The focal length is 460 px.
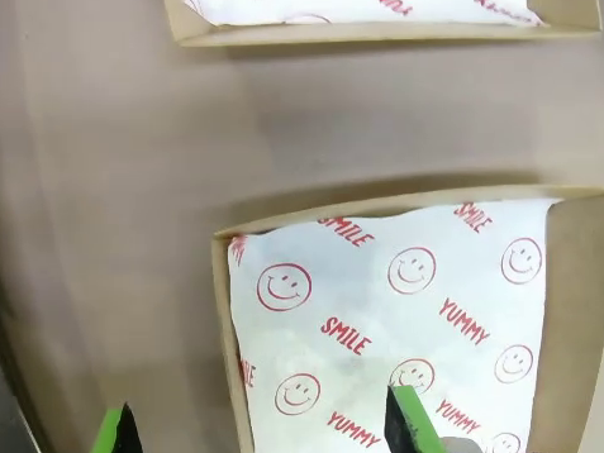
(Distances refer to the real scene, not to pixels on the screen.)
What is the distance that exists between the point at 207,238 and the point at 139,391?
6.7cm

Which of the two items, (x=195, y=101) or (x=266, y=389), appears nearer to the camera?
(x=195, y=101)

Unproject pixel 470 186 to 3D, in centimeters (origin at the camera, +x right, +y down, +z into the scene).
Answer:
(5.9, -1.5, 15.4)

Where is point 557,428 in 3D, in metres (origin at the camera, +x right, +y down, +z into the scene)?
(0.111, 0.083, 0.161)

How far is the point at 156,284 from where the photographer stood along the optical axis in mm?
152

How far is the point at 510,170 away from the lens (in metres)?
0.154

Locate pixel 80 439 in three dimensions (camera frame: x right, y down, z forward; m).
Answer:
(-0.093, 0.089, 0.162)

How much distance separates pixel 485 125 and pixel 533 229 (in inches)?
1.73

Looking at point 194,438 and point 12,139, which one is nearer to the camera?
point 12,139

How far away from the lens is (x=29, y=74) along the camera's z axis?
13.3 cm

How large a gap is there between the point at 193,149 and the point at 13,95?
0.228ft

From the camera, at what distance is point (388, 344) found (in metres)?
0.164

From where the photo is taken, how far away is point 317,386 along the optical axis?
0.164 metres

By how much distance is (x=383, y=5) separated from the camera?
0.450ft

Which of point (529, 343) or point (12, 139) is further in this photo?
point (529, 343)

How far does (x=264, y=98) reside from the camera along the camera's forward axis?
14.3cm

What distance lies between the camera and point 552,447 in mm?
163

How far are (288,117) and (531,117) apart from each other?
0.089 metres

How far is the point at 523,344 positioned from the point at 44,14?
8.66 inches

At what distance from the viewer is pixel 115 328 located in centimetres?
15.4

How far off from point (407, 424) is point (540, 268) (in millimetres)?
90
